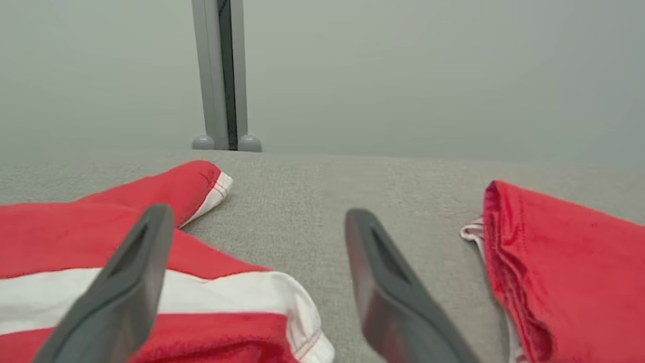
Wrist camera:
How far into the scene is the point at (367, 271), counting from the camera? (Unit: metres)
approximately 0.089 metres

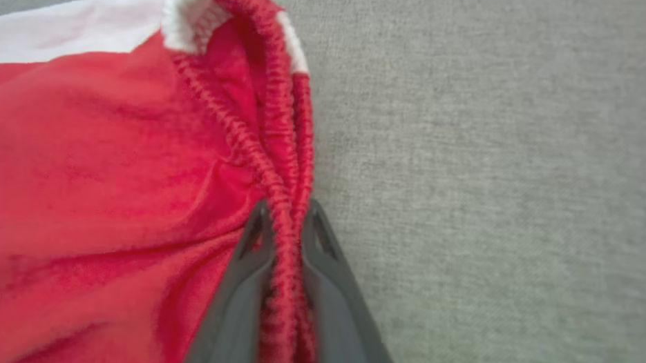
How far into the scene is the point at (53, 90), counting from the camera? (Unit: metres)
approximately 0.120 metres

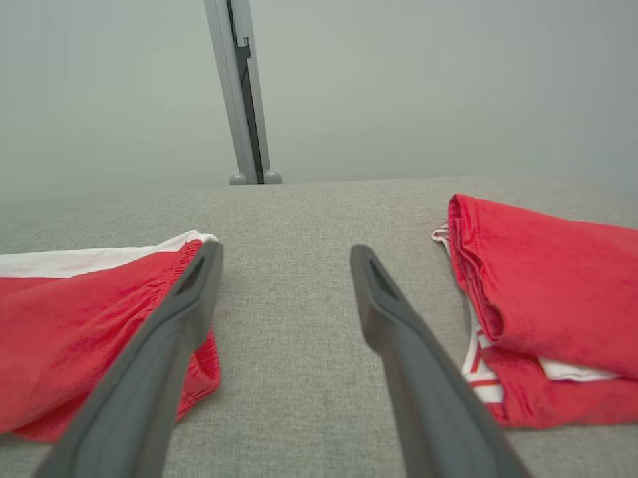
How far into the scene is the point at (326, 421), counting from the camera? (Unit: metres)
approximately 0.171 metres

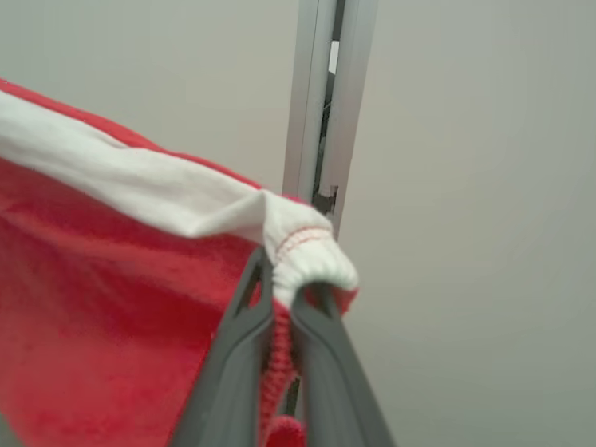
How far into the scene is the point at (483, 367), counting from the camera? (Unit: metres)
approximately 0.486 metres

